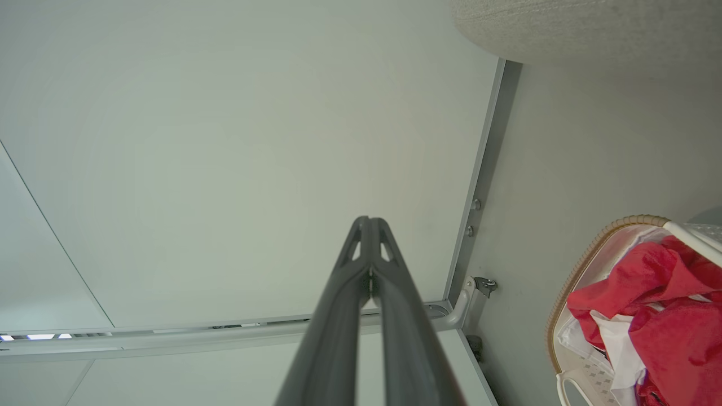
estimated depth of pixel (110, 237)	0.761 m
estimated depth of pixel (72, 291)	0.806 m
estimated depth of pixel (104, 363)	0.771 m
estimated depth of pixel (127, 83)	0.588 m
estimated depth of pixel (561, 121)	0.575 m
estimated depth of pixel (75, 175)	0.664 m
